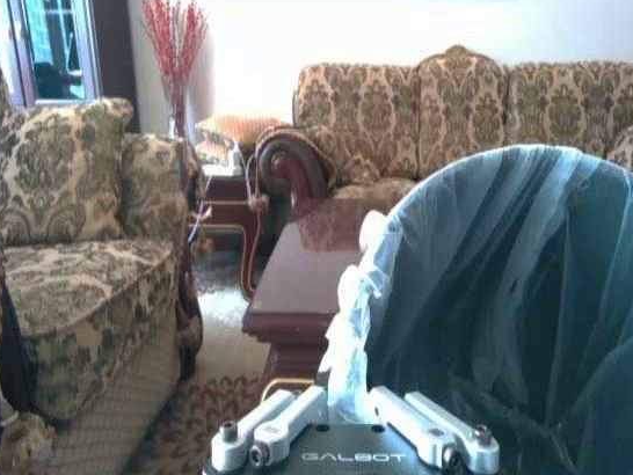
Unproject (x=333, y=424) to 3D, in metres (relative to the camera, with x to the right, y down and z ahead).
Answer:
(0.006, 0.052, 0.138)

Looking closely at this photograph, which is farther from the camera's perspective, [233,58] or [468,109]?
[233,58]

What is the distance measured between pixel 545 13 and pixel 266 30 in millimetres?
1806

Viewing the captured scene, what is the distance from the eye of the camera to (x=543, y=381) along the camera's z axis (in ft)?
0.79

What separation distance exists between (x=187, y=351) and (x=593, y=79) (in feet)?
8.01

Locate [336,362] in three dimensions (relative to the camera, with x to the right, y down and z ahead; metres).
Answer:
(0.008, 0.039, 0.157)

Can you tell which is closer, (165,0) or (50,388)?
(50,388)

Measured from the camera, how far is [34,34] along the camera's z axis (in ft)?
7.37

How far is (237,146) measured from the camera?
1.88 meters

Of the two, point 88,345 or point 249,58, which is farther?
point 249,58

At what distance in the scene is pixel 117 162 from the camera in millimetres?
1213

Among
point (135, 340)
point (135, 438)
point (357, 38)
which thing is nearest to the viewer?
point (135, 340)

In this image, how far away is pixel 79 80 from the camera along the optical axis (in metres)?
2.29

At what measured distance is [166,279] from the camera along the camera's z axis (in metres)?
1.08

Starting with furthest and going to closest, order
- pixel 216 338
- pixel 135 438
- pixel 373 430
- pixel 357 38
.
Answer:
pixel 357 38 > pixel 216 338 > pixel 135 438 > pixel 373 430

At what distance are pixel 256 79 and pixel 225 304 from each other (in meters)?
1.24

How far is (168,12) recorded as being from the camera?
2381mm

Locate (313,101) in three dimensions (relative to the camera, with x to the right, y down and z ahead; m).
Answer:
(-0.020, -0.612, 2.283)

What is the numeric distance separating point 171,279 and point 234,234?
865mm

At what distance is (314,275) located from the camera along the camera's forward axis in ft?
2.30

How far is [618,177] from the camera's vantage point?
211 mm

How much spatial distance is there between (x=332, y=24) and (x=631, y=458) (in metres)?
2.56

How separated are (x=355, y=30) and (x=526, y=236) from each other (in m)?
2.50
